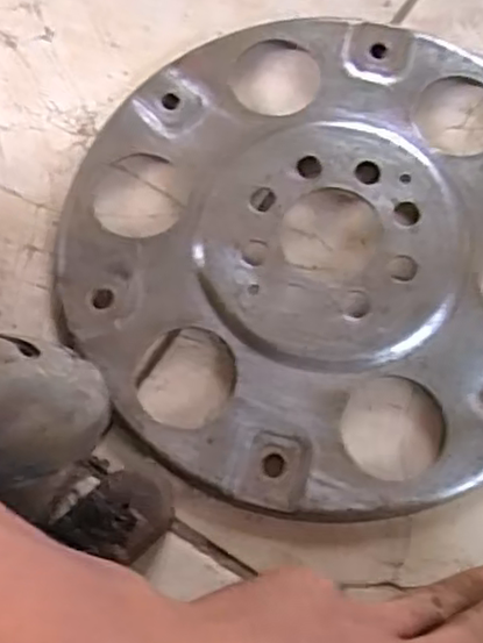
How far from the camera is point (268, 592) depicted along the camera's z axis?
9.63 inches

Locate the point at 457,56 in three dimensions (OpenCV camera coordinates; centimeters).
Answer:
(11.3, -13.9, 41.2)

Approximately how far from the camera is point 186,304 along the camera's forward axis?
1.246 ft

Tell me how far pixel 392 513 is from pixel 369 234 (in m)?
0.137

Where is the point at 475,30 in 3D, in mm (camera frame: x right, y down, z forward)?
(126, -157, 424)

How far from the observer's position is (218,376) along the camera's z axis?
377mm

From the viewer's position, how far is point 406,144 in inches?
15.62

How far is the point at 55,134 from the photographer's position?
430mm

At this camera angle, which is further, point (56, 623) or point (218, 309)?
point (218, 309)

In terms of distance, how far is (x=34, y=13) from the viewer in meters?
0.458

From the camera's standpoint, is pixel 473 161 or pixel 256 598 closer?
pixel 256 598

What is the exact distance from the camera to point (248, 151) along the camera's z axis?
0.405 metres

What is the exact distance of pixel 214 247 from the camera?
15.17 inches

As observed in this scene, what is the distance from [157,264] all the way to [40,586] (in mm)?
217

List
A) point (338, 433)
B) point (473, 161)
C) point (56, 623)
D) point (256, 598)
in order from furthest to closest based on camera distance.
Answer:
point (473, 161)
point (338, 433)
point (256, 598)
point (56, 623)

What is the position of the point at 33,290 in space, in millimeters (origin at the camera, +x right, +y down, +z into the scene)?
(-104, -16, 400)

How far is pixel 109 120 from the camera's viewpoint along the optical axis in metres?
0.428

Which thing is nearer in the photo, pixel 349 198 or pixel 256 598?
pixel 256 598

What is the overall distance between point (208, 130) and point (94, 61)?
0.084 meters

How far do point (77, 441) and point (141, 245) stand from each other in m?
0.126

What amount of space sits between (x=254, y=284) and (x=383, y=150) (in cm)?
9.7

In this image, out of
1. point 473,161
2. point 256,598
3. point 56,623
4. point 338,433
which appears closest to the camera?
point 56,623
